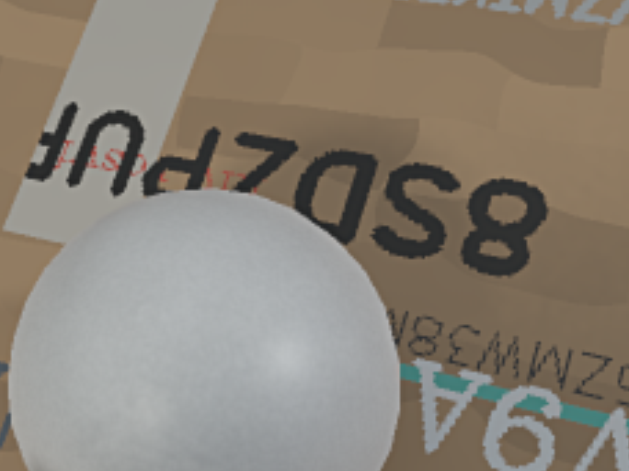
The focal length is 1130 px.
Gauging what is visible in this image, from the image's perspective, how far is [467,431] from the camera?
184mm

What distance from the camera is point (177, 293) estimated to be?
0.458 feet

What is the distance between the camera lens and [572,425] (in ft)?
0.599

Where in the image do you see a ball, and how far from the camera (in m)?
(205,384), 0.136 m

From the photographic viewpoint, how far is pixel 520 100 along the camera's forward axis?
0.208 m

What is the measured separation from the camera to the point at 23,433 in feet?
0.486

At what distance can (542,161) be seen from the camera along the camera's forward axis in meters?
0.202
